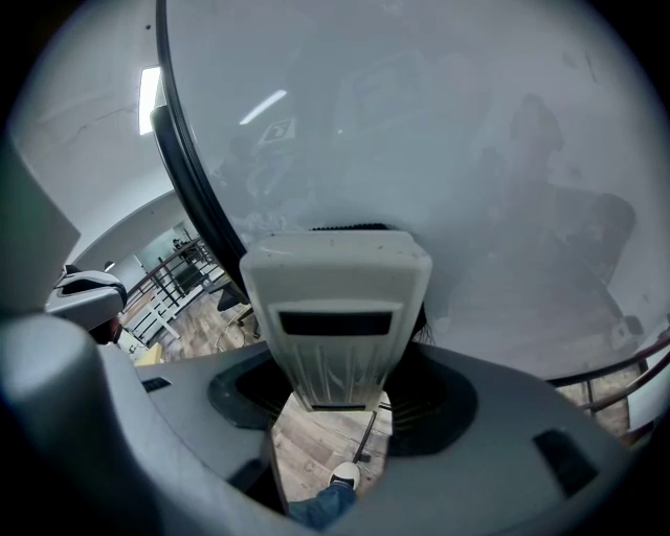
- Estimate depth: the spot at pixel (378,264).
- 0.045 metres
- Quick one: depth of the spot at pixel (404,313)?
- 0.052 metres
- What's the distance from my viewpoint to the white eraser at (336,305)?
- 0.050 metres
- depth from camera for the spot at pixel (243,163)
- 0.074 metres
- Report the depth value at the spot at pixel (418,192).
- 0.054 metres
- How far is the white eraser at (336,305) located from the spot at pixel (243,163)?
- 0.092 metres
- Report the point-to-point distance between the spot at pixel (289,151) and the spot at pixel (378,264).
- 0.066 metres
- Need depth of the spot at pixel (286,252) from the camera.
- 0.046 metres
